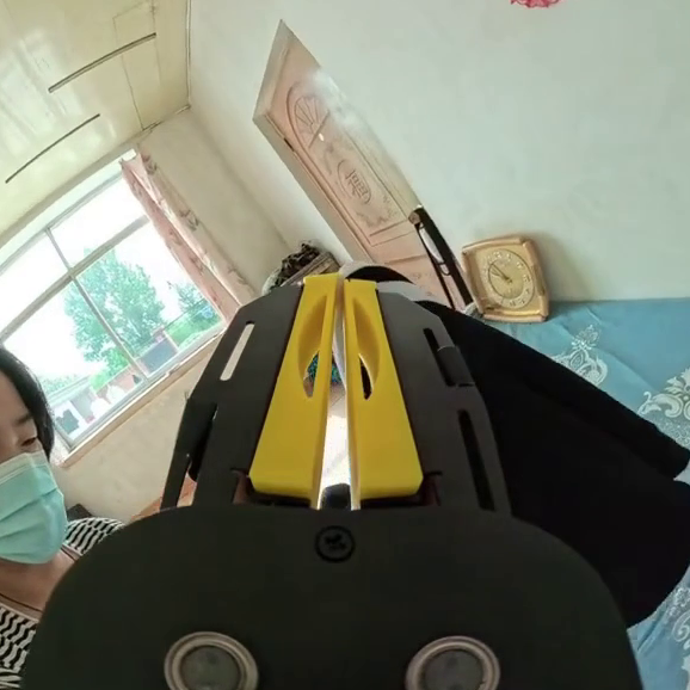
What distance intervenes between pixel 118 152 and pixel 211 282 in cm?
178.6

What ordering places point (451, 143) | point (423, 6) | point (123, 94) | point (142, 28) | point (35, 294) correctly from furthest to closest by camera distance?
point (35, 294), point (123, 94), point (142, 28), point (451, 143), point (423, 6)

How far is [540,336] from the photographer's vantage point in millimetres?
1128

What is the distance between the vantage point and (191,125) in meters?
2.821

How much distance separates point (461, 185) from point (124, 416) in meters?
3.492

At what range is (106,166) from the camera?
261.1 centimetres

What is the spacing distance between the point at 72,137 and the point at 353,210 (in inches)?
104.64

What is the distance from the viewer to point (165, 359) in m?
3.178

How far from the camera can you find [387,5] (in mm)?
759

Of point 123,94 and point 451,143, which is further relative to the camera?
point 123,94

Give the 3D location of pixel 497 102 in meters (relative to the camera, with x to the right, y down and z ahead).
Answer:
(0.491, -0.733, 0.800)

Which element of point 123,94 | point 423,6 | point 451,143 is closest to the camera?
point 423,6

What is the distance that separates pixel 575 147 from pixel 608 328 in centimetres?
57.6

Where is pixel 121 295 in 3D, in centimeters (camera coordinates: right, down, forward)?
(-234.7, -43.7, 301.8)

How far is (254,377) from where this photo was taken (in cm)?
8.0

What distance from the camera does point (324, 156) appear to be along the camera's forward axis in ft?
6.234

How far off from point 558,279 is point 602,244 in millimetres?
265

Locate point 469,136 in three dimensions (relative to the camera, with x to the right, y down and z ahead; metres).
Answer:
(0.451, -0.712, 0.978)

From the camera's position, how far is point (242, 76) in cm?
174.2

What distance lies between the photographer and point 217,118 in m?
2.533

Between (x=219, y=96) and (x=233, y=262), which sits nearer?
(x=219, y=96)

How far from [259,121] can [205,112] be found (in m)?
1.153

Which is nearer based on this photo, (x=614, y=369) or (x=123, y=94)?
(x=614, y=369)
